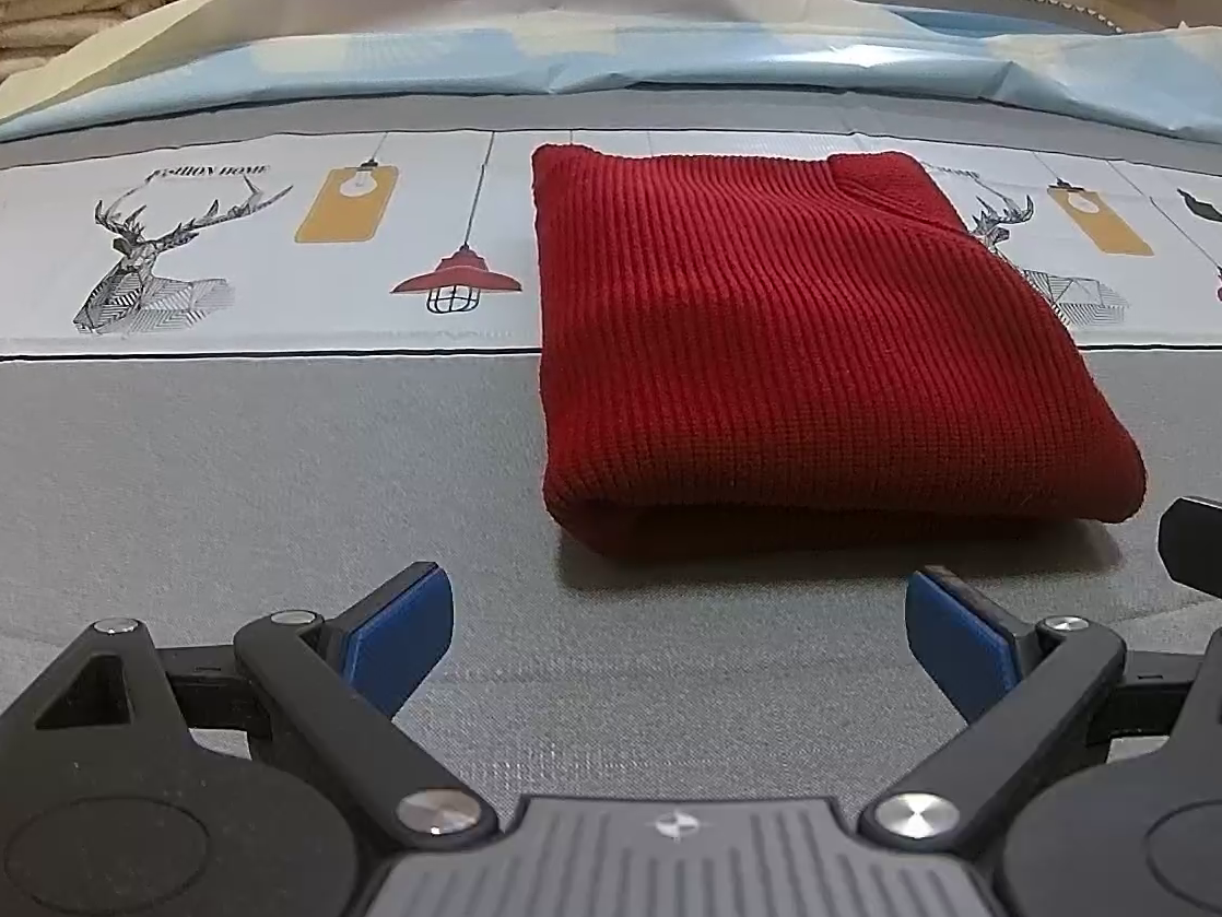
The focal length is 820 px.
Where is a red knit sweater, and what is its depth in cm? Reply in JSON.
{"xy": [782, 351], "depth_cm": 31.8}
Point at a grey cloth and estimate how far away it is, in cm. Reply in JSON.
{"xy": [4, 504], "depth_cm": 30.8}
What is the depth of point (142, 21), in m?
0.711
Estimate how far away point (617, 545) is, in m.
0.321
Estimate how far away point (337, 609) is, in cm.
29.9
